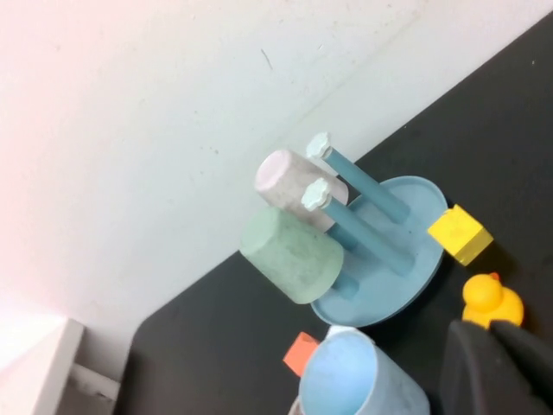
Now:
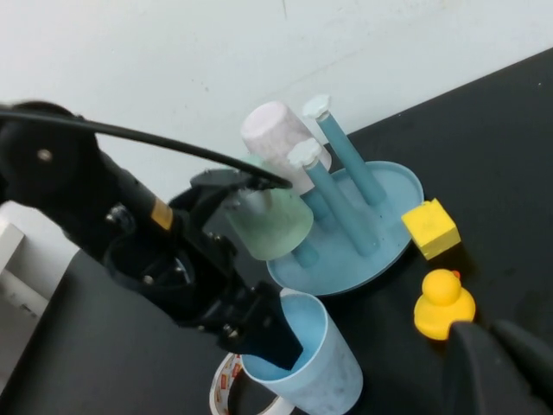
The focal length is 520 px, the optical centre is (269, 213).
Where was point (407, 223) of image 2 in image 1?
[435, 235]
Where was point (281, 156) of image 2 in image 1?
[297, 199]
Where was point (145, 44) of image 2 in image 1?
[150, 126]
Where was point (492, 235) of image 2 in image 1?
[523, 227]
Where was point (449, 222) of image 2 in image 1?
[476, 225]
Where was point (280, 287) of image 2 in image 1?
[328, 325]
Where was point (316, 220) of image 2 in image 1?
[348, 250]
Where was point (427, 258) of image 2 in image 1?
[464, 264]
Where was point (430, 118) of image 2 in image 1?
[435, 123]
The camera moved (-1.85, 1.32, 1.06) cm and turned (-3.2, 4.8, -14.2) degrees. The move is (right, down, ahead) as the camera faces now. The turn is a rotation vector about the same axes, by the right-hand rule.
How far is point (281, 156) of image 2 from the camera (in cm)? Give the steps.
Match in image 1: (297, 199)
Lens distortion: small
Corrected for the turn = (297, 199) rotated by (3.2, -4.8, 14.2) degrees = (260, 172)
Disparity in x = 260 − 281 = -21 px
Pixels from centre = 260 − 269 = -9 px
Depth = (focal length × move right − pixels from centre × move ahead) ÷ disparity = (520 × (-1.85) − (-9) × 1.06) ÷ (-21) = (-962 − (-9.54)) ÷ (-21) = -952.46 ÷ (-21) = 45.4 cm
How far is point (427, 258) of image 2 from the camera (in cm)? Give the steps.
Match in image 1: (464, 264)
Lens distortion: small
Corrected for the turn = (464, 264) rotated by (3.2, -4.8, 14.2) degrees = (401, 274)
Disparity in x = 401 − 427 = -26 px
Pixels from centre = 401 − 269 = 132 px
Depth = (focal length × move right − pixels from centre × move ahead) ÷ disparity = (520 × (-1.85) − 132 × 1.06) ÷ (-26) = (-962 − 139.92) ÷ (-26) = -1101.92 ÷ (-26) = 42.4 cm
